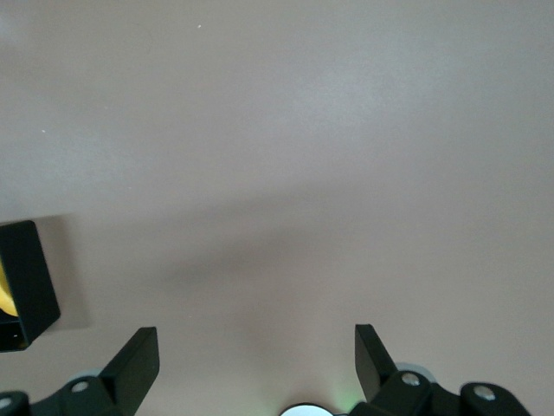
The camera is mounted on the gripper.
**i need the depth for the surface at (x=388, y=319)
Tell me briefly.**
65.9 centimeters.

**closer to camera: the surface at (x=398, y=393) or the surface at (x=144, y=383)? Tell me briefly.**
The surface at (x=398, y=393), I think.

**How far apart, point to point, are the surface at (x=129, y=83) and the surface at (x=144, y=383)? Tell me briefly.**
About 61.3 centimeters apart.

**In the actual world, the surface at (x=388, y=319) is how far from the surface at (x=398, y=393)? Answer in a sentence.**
It comes to 61.2 centimeters.

